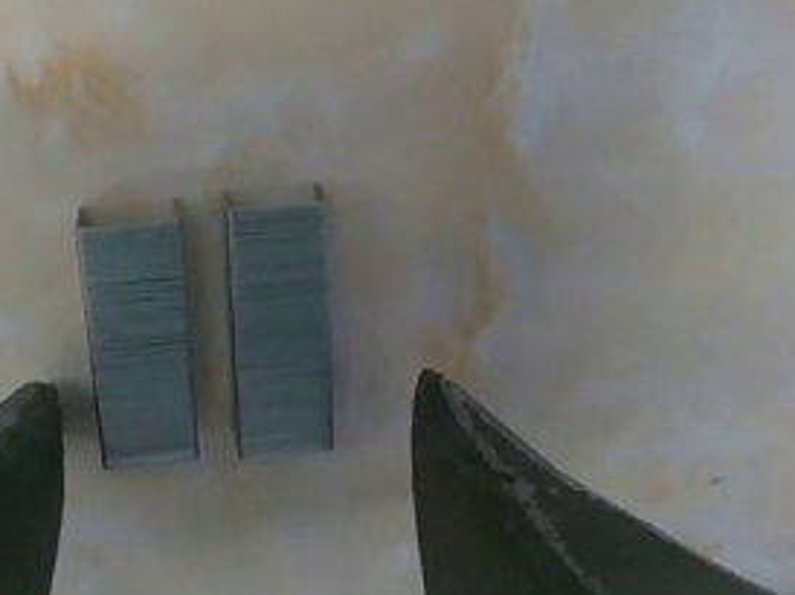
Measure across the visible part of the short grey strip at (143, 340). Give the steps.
Real span ≈ 1.3 cm
Edges: (92, 345), (190, 336)
Span in pixels = √((190 − 92)² + (345 − 336)²) = 98 px
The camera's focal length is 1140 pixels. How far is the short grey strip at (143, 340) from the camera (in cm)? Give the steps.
Depth = focal length × real span / span in pixels = 1140 × 1.3 / 98 = 15.1 cm
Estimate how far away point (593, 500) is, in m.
0.102
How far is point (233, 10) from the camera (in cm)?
13.6
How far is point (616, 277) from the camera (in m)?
0.156
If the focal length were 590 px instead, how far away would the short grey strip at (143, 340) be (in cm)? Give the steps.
Depth = focal length × real span / span in pixels = 590 × 1.3 / 98 = 7.8 cm
